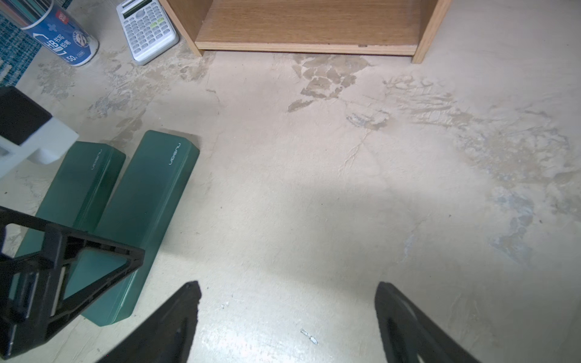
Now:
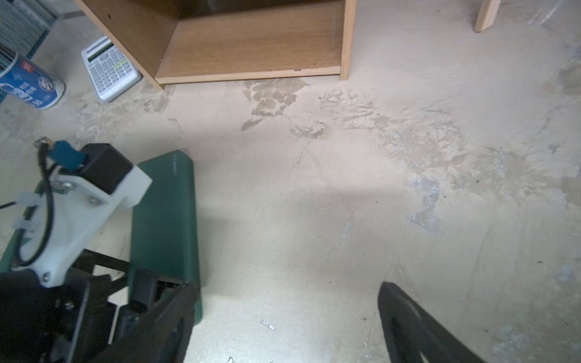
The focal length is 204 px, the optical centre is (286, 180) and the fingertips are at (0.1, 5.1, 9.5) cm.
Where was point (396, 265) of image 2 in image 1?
[470, 294]
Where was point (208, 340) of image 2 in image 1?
[241, 340]
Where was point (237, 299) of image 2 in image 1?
[275, 302]
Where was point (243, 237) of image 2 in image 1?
[285, 233]
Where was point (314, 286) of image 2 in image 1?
[366, 302]
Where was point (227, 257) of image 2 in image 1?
[265, 253]
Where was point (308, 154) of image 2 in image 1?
[367, 147]
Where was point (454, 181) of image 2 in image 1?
[555, 204]
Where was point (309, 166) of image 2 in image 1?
[367, 162]
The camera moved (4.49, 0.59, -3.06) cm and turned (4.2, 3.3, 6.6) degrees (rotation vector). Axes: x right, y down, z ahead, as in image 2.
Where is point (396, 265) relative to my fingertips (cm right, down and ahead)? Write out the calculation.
In image 1: (470, 294)
Lens distortion: small
Without the rotation = (470, 294) rotated by (-4.2, -3.3, -6.6) degrees = (469, 286)
Parallax in x = 469 − 396 = 73 px
Pixels from centre = 469 − 286 = 183 px
Depth = (focal length × move right − pixels from centre × move ahead) / parallax = (204 × 4.49 − 183 × (-3.06)) / 73 = (915.96 − (-559.98)) / 73 = 1475.94 / 73 = 20.2 cm
Right of the camera ≈ 10.8 cm
Down from the camera ≈ 7.8 cm
Offset = (right, down, depth) − fingertips = (10.8, 7.8, 20.2) − (0.1, 5.1, 9.5) = (10.7, 2.7, 10.7) cm
Between the fingers? no
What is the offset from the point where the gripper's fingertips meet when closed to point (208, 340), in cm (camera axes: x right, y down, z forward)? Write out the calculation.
In image 1: (241, 340)
Lens distortion: small
Without the rotation = (241, 340) rotated by (-4.2, -3.3, -6.6) degrees = (246, 373)
Parallax in x = 246 − 208 = 38 px
Pixels from centre = 246 − 286 = -40 px
Depth = (focal length × move right − pixels from centre × move ahead) / parallax = (204 × 4.49 − (-40) × (-3.06)) / 38 = (915.96 − 122.4) / 38 = 793.56 / 38 = 20.9 cm
Right of the camera ≈ -8.1 cm
Down from the camera ≈ 15.3 cm
Offset = (right, down, depth) − fingertips = (-8.1, 15.3, 20.9) − (0.1, 5.1, 9.5) = (-8.2, 10.2, 11.4) cm
Between the fingers? no
